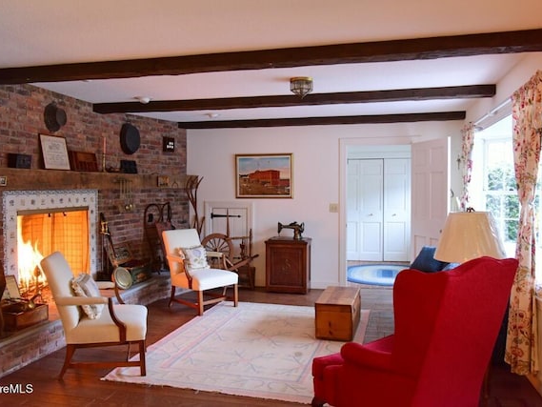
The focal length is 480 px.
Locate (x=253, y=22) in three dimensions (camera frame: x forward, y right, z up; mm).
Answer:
(2829, -101, 1059)

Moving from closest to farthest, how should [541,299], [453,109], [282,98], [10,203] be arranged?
[541,299], [10,203], [282,98], [453,109]

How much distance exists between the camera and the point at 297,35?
307 cm

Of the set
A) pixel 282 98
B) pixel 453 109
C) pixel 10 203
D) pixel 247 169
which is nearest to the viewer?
pixel 10 203

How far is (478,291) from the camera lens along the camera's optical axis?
7.93 feet

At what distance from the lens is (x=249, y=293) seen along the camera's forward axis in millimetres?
6683

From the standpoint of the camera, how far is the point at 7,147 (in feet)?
14.0

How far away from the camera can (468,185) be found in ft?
18.3

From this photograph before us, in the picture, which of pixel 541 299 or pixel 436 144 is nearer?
pixel 541 299

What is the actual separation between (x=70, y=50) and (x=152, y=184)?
117 inches

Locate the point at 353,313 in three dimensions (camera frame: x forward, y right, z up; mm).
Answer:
(4605, 786, -1040)

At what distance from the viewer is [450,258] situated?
3210 mm

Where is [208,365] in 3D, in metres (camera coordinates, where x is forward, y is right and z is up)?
(3.93, -0.51, -1.32)

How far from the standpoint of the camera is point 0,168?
3.91 meters

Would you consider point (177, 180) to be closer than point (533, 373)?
No

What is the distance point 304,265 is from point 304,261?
52mm

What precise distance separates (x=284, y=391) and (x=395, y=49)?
246 centimetres

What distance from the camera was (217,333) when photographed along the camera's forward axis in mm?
4784

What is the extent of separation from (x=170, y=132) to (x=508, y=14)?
5.07 meters

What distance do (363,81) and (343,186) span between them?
2.66m

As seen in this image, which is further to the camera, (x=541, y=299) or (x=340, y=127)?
(x=340, y=127)

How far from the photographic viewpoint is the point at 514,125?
3.79 m

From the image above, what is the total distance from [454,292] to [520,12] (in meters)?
1.64
